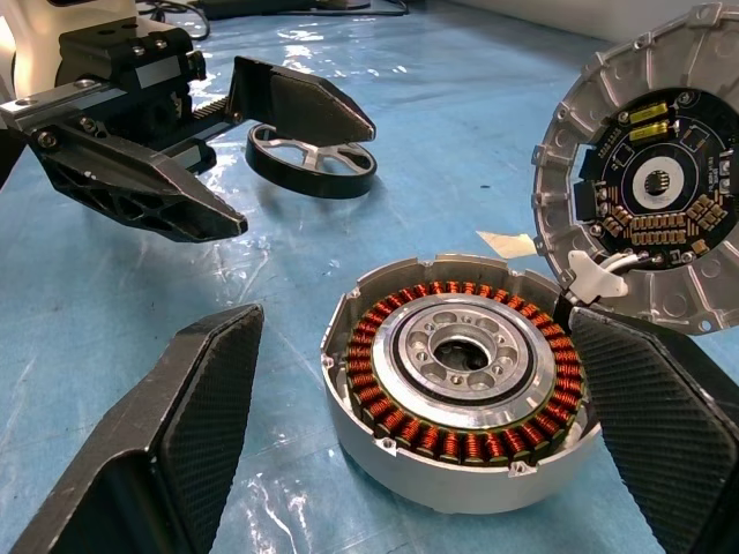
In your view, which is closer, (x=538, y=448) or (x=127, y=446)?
(x=127, y=446)

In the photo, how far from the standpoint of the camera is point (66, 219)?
10.90 inches

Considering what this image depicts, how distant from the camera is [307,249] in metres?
0.24

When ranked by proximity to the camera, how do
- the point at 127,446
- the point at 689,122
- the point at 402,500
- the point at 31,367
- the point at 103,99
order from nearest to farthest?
the point at 127,446 → the point at 689,122 → the point at 402,500 → the point at 103,99 → the point at 31,367

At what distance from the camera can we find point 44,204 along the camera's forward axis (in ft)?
0.96

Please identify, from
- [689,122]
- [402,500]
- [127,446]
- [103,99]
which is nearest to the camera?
[127,446]

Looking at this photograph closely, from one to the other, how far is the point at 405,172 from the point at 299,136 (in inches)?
5.00

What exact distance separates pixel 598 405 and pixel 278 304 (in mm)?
145

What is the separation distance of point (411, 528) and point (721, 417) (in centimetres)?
9.5

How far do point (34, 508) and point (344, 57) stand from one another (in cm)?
54.6

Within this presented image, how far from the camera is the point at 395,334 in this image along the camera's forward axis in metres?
0.16

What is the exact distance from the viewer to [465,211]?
274 mm

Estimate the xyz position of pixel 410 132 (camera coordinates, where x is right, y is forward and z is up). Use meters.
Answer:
(0.038, 0.375, 0.123)

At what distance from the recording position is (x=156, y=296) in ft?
0.70

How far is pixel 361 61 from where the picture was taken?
542 mm

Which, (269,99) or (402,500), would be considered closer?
(402,500)

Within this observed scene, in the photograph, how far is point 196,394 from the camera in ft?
0.23

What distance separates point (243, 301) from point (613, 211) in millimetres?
152

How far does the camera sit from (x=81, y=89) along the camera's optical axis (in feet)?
0.52

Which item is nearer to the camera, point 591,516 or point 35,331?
point 591,516

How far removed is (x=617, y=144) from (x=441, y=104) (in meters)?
0.32

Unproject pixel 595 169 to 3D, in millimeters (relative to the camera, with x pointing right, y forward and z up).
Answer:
(71, 140, 35)

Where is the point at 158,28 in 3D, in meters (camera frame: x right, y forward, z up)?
(-0.082, 0.181, 0.102)
